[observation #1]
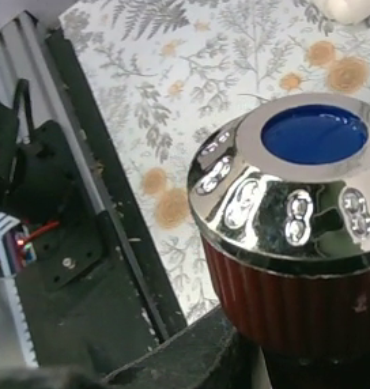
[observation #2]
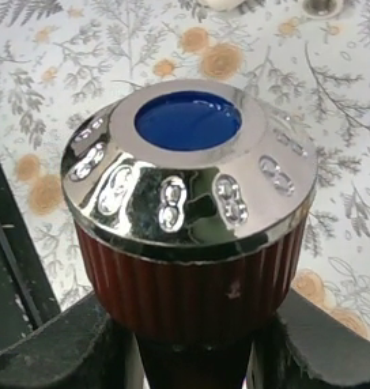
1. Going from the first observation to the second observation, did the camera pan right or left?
right
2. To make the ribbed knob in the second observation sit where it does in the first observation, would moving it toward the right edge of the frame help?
yes
